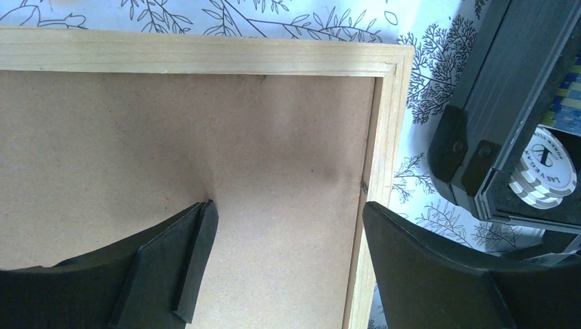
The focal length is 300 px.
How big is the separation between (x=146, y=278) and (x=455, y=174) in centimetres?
14.2

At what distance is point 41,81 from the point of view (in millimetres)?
115

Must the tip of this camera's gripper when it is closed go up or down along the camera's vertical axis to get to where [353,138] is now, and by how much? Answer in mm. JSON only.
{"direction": "up", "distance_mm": 34}

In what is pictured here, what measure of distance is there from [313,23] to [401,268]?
0.112 metres

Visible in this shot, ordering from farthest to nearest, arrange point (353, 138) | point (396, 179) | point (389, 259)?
point (396, 179), point (353, 138), point (389, 259)

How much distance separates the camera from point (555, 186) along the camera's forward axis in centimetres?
13.7

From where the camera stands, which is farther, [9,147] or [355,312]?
[355,312]

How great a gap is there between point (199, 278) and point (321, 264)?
8.2 cm

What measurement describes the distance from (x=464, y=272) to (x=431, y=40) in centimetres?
13.4

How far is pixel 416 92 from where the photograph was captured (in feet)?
0.538

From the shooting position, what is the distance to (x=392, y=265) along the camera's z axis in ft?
0.353

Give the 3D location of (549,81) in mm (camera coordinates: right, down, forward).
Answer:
(108, -36, 123)

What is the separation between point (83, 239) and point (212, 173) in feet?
0.226

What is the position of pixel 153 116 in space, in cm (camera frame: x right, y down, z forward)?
(-6.2, -2.3, 13.0)

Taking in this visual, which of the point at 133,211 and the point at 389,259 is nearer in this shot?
the point at 389,259

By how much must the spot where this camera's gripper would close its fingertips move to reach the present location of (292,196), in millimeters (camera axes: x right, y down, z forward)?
(3, -3, 12)

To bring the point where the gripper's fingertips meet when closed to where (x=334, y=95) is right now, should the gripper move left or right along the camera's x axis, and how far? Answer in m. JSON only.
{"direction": "right", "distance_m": 0.023}

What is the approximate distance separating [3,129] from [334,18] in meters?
0.148

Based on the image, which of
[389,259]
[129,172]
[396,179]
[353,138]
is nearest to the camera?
[389,259]

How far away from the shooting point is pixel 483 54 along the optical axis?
0.144 meters

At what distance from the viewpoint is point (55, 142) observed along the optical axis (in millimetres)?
124

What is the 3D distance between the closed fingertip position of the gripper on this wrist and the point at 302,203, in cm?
1.7

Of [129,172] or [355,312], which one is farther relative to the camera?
[355,312]

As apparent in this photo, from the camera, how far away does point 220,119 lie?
0.138m

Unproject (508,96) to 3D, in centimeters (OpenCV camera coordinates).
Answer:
(9.6, -3.1, 12.9)

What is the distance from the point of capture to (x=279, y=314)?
188 mm

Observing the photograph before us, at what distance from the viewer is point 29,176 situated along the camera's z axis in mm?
125
